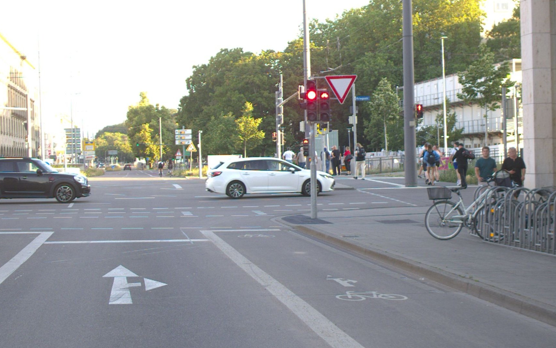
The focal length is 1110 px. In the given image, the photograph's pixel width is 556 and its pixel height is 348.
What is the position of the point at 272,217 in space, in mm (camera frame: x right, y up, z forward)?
(-149, -1180, 30092)

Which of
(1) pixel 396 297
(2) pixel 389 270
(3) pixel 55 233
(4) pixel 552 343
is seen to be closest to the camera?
(4) pixel 552 343

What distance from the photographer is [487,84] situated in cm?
5083

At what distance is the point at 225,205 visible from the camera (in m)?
35.6

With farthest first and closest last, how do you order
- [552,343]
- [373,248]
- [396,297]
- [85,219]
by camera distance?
[85,219], [373,248], [396,297], [552,343]

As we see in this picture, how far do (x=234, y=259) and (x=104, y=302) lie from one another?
225 inches

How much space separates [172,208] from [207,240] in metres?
12.4

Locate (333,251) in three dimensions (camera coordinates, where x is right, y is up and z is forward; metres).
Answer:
(0.97, -1.34, 19.30)

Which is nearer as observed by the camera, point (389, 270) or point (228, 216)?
point (389, 270)

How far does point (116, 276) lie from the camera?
15.0 m

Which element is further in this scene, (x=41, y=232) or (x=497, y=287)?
(x=41, y=232)

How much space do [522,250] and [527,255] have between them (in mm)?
825

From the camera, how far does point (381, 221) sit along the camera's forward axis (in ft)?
89.8

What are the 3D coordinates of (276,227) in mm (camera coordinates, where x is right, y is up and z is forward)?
(-29, -1271, 26779)

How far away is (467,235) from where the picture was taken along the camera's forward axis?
19977 mm

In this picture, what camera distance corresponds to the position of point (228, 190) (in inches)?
1540

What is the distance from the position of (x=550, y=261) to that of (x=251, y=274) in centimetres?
438

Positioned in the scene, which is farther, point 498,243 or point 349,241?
point 349,241

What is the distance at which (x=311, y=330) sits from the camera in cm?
1011

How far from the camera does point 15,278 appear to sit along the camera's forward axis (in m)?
14.8

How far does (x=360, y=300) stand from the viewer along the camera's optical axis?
12315mm

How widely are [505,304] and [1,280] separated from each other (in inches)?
263

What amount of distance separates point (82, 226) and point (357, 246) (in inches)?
374
